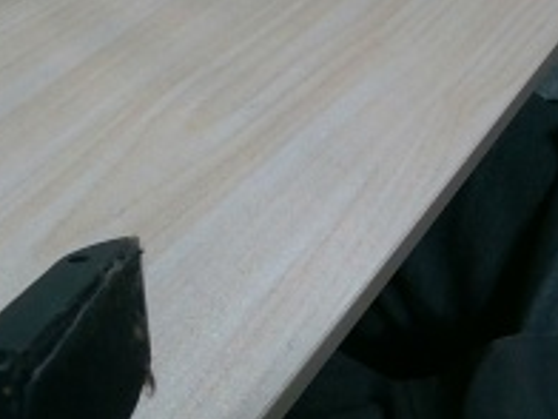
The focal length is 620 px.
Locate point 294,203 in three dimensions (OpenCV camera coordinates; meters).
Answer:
(0.004, -0.001, 0.160)

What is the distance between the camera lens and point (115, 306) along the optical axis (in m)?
0.088

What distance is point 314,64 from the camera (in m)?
0.190

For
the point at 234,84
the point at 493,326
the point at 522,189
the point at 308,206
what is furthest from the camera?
the point at 522,189

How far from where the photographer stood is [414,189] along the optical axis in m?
0.162

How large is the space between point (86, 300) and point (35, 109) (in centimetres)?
11.5

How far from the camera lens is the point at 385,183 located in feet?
0.536

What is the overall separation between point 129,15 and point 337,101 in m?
0.075

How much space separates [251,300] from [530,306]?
16.4 cm

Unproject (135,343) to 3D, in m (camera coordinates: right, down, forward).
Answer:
(-0.021, 0.020, 0.095)

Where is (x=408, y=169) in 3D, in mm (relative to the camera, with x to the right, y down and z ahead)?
(35, -11, 166)

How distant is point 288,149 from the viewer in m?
0.171

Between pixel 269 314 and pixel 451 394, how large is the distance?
5.18 inches

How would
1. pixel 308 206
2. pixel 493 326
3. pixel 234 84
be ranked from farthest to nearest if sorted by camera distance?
1. pixel 493 326
2. pixel 234 84
3. pixel 308 206

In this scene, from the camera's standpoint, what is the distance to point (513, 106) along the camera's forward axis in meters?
0.185

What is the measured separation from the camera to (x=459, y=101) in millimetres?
181

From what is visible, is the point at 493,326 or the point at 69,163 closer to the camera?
the point at 69,163

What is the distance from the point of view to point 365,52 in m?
0.193

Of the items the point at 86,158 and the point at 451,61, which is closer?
the point at 86,158

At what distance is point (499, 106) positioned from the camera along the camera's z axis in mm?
179

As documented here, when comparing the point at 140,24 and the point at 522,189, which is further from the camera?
the point at 522,189

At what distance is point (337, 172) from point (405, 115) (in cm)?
3.0

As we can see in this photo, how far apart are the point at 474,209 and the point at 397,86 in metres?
0.137
